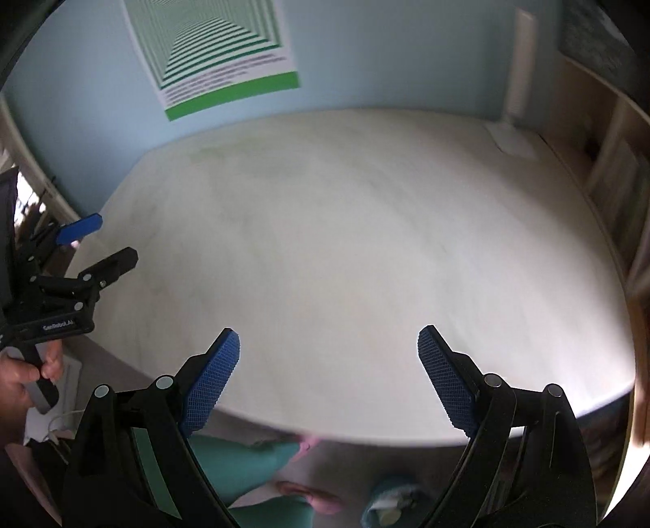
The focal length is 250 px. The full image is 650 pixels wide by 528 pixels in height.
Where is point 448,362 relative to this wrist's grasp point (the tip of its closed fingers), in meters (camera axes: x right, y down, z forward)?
(0.045, 0.001, -0.048)

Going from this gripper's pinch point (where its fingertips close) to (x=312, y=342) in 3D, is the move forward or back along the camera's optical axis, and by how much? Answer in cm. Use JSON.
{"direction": "forward", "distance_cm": 13.5}

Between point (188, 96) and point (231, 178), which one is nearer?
point (231, 178)

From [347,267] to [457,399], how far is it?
0.244 meters

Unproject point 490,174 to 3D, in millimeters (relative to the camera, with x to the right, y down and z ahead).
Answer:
(304, -169, 368)

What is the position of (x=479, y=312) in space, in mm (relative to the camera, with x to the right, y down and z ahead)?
(179, 56, 248)

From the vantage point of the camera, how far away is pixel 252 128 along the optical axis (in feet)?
1.947

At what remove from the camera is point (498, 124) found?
1.452ft

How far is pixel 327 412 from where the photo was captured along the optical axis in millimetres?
221

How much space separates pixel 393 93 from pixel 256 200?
1.491 ft

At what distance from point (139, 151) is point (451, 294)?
3.837ft

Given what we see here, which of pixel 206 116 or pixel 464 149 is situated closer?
pixel 464 149

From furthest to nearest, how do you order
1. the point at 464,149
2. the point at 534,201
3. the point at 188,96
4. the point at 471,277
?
the point at 188,96
the point at 464,149
the point at 534,201
the point at 471,277

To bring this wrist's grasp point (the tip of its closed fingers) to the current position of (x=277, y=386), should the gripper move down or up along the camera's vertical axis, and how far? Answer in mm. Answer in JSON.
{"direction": "down", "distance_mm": 95}

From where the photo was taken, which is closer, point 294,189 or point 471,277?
point 471,277

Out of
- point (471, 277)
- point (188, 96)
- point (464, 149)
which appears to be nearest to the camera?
point (471, 277)

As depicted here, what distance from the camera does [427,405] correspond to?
0.208 meters

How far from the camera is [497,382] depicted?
0.066 metres

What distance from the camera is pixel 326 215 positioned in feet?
1.191

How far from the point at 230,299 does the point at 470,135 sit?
1.937 ft

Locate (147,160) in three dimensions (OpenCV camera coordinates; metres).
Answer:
(-0.664, -0.387, 0.680)

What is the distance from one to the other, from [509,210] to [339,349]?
1.120 ft

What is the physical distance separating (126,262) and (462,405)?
0.725 feet

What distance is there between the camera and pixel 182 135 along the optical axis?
688 mm

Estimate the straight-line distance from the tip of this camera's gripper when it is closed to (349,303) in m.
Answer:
0.156

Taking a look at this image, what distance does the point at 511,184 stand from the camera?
34.8cm

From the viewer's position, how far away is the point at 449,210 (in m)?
0.334
